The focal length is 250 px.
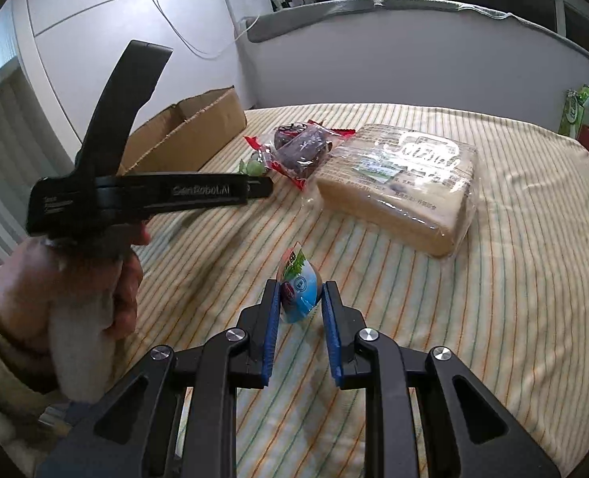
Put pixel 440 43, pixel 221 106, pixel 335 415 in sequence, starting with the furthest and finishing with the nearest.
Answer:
pixel 440 43, pixel 221 106, pixel 335 415

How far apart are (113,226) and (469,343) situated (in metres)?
0.182

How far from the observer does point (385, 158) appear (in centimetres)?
15.4

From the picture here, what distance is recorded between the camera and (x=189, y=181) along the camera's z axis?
0.347 feet

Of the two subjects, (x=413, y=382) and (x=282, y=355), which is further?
(x=282, y=355)

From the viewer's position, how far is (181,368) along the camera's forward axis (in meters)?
0.065

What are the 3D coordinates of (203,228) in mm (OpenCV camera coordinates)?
(-77, -9, 199)

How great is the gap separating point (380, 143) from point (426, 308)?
0.120 m

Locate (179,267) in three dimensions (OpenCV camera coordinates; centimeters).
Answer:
(-8.9, 2.3, 17.6)

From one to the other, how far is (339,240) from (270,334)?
9.2 centimetres

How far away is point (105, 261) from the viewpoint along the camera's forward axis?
93 millimetres

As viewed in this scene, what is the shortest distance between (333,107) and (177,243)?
10.09 inches

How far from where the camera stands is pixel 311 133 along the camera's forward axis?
20.7cm

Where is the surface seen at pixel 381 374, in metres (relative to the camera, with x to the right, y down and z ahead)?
(0.025, 0.039, 0.060)

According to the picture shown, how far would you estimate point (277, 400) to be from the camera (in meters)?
0.104

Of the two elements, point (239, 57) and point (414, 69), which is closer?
point (414, 69)

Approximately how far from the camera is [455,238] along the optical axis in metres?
0.115

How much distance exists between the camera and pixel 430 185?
0.425 feet

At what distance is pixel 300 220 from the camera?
17.9 centimetres

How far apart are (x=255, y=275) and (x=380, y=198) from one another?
0.090 m

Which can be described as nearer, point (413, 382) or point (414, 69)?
point (413, 382)

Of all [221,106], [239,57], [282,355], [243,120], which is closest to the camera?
[282,355]

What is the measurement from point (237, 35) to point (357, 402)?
90.3 cm
